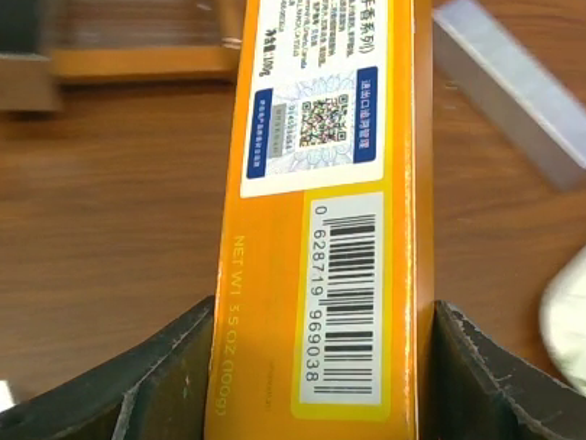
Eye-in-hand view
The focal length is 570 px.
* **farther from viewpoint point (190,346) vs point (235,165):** point (235,165)
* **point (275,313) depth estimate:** 5 inches
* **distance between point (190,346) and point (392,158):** 2 inches
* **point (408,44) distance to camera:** 5 inches
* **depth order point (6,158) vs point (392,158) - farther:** point (6,158)
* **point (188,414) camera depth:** 4 inches
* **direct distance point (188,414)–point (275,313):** 1 inch
